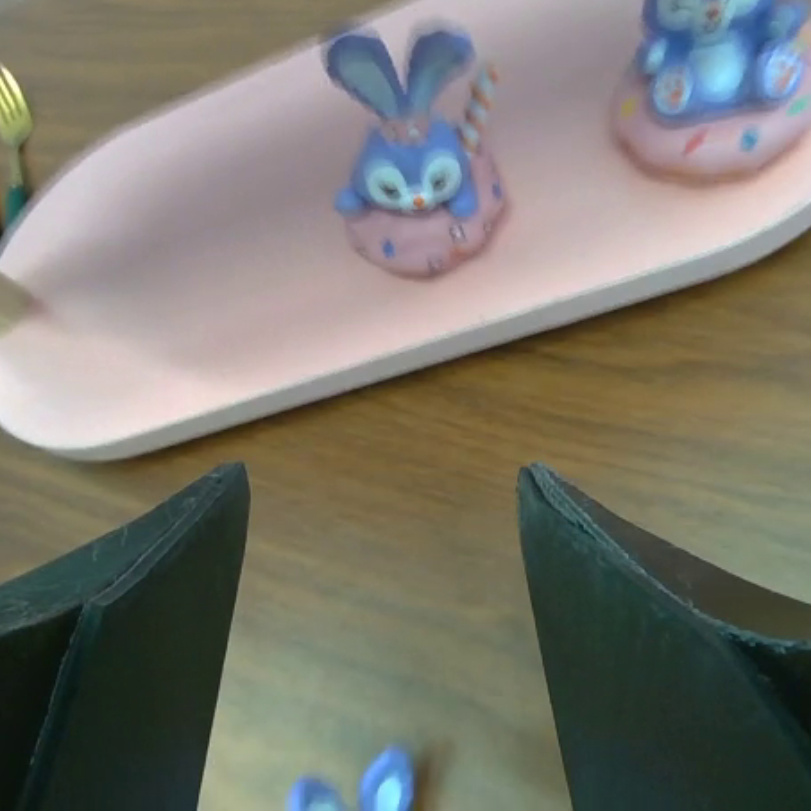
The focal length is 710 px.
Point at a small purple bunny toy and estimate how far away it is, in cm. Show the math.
Pixel: (718, 51)
Opposite edges: (645, 37), (793, 37)
Size in pixels = 793 - 645 = 148 px
True size ~ 4.1 cm
Distance from the camera = focal length * true size / size in pixels = 710 * 4.1 / 148 = 19.7 cm
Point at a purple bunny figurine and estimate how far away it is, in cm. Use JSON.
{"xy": [389, 779], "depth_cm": 19.4}
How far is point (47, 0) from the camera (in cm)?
51.3
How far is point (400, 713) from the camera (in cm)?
22.0
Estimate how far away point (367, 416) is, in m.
0.27
